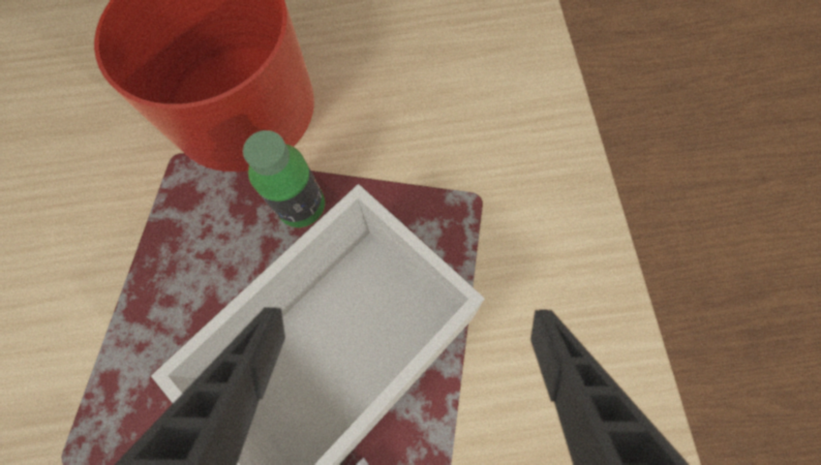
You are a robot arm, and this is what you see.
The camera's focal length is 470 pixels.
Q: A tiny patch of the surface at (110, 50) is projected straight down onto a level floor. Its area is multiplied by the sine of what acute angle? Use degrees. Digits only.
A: 1
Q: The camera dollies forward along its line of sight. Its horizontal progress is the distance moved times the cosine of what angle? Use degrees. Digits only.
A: 71
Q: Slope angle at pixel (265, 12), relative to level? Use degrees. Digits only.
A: 88
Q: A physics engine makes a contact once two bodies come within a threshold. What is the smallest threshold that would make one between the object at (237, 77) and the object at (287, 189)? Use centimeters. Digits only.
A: 2.8
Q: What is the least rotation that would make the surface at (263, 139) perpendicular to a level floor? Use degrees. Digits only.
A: 90
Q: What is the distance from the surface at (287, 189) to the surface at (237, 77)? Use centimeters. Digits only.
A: 19.3
